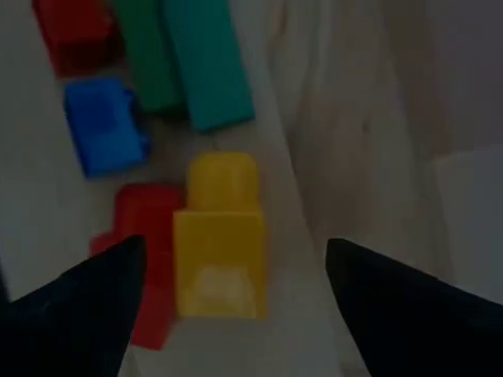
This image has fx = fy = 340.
Input: If a tape measure were stretched from the studded yellow block located at [220, 235] to the blue block located at [111, 142], which way would it unroll in the image, left or right?
Output: Left.
Input: To bring the studded yellow block located at [220, 235] horizontally closer to the red block located at [81, 32], is moving it leftward in the image the wrong way?
Output: No.
Input: Ignoring the half of the frame that the blue block located at [111, 142] is missing from, which half remains to look at, left or right?
Output: Left.
